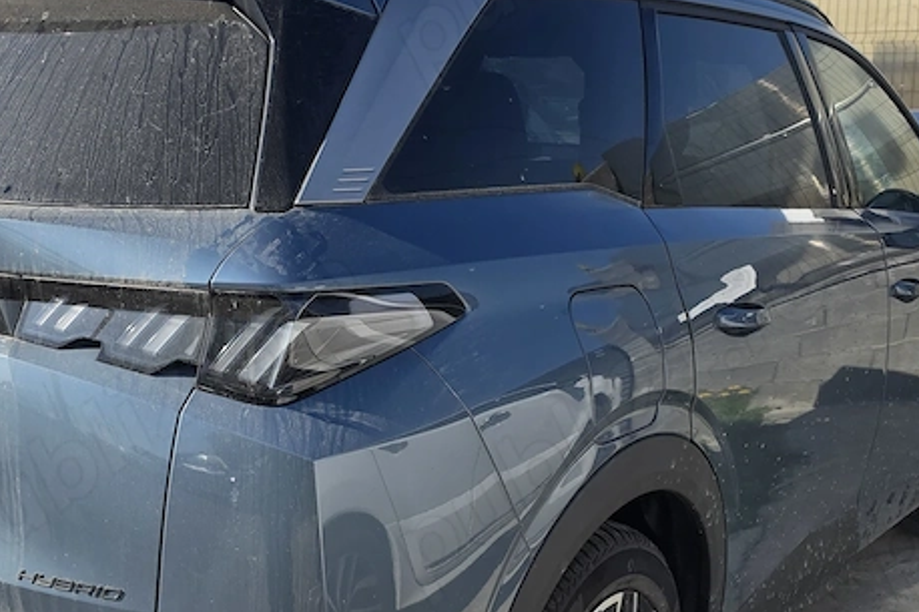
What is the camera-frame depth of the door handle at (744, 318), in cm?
228.0
